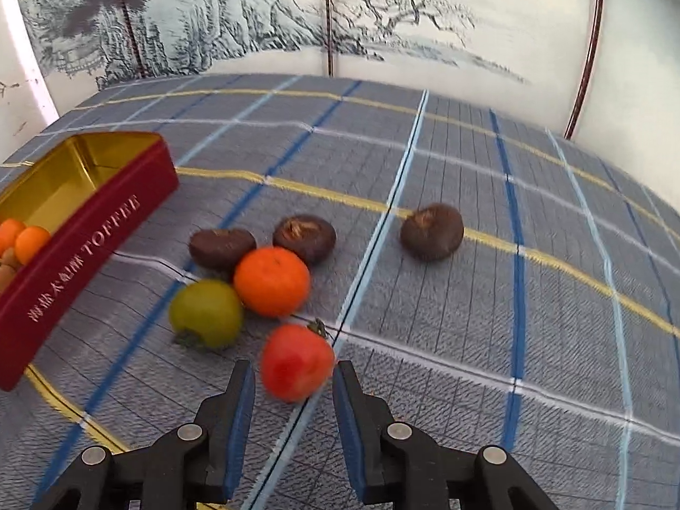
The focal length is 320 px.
[request] Between the red tomato and the gold-lined red tin, which is nearer the lens?
[reply] red tomato
[request] Could you tell me whether the red tomato would fit into a gap 6 cm wide?
[reply] Yes.
[request] Of the painted screen and the green fruit, which has the smaller depth?
[reply] green fruit
[request] Give me the width of the green fruit, please. Give it in cm. Digits only.
[reply] 3.7
